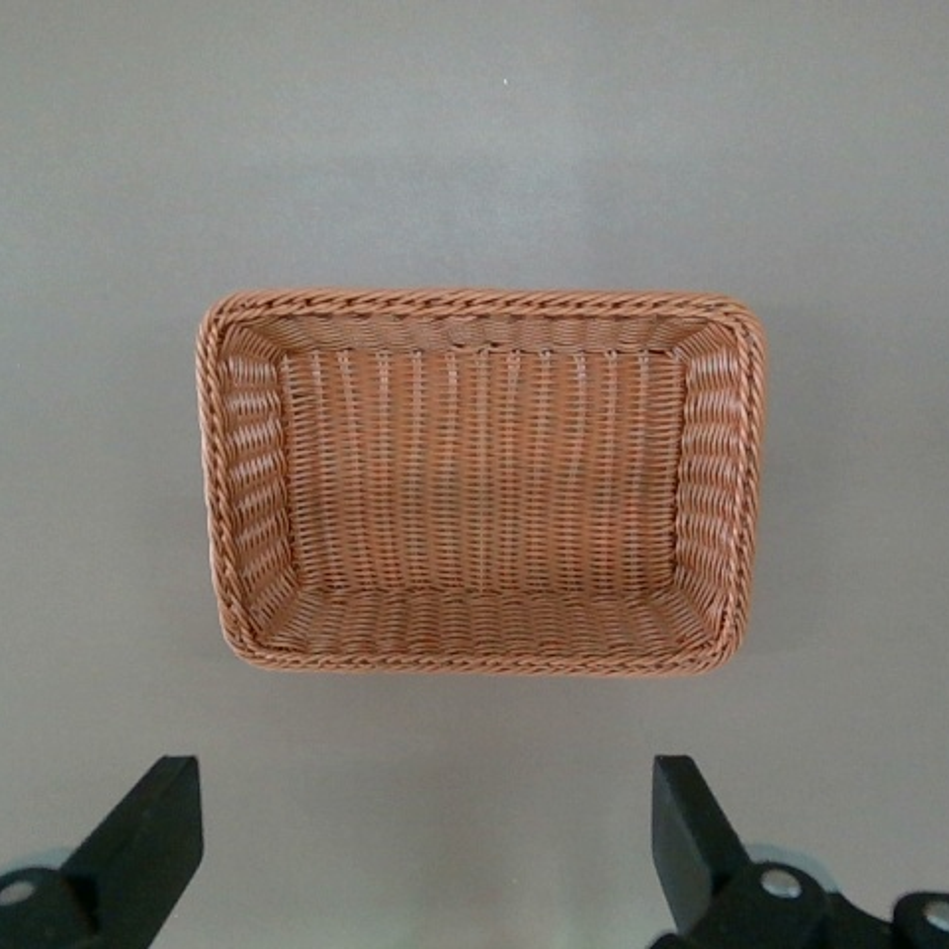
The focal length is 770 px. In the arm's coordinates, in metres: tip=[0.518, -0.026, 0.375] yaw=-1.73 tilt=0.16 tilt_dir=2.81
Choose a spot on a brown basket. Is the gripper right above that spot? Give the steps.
Brown basket: at (463, 479)
Going straight down, the gripper lands at: (475, 440)
Error right in the picture ≈ -0.009 m
Error up in the picture ≈ -0.027 m
Picture right, in the arm's axes = (cos(yaw), sin(yaw)) = (cos(-1.73), sin(-1.73)) = (-0.159, -0.987)
Picture up, in the arm's axes = (-sin(yaw), cos(yaw)) = (0.987, -0.159)
Move = error right · picture right + error up · picture up = -0.009 · (-0.159, -0.987) + (-0.027) · (0.987, -0.159) = (-0.025, 0.013) m
Goal = tip + move = (0.518, -0.026) + (-0.025, 0.013) = (0.493, -0.013) m
Length of the move = √((-0.025)² + 0.013²) = 0.028 m
Lined up (within 0.02 m)? 0.028 ≥ 0.02, so no
